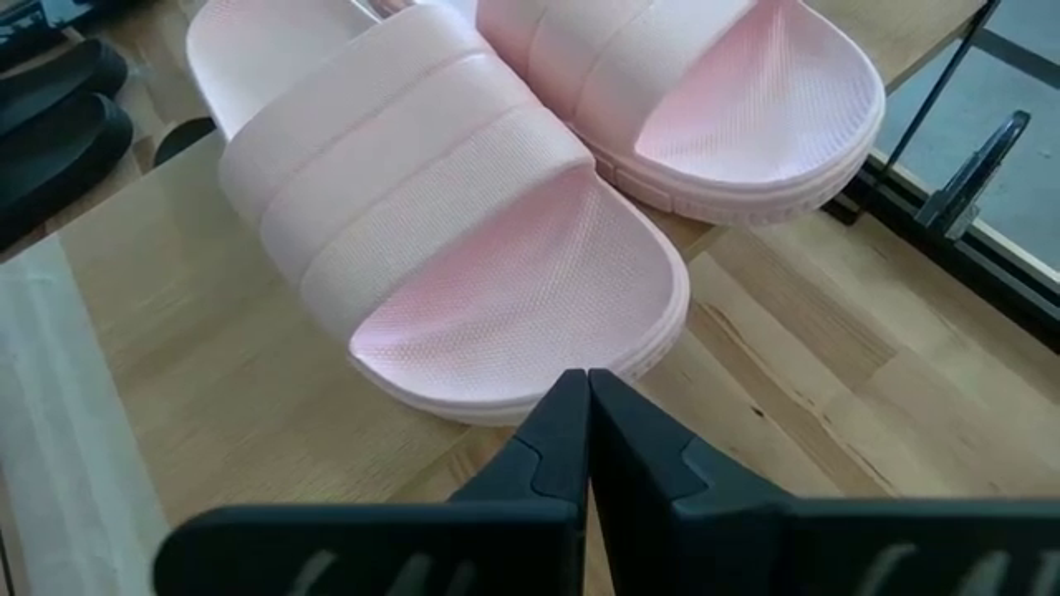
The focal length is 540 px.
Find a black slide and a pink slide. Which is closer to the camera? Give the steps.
Black slide: at (60, 154), depth ≈ 45.0 cm
Pink slide: at (461, 250), depth ≈ 15.6 cm
Compare the depths: 15.6 < 45.0
Closer: pink slide
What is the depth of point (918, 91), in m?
0.34
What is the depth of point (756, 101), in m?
0.18
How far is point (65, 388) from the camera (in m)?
0.20
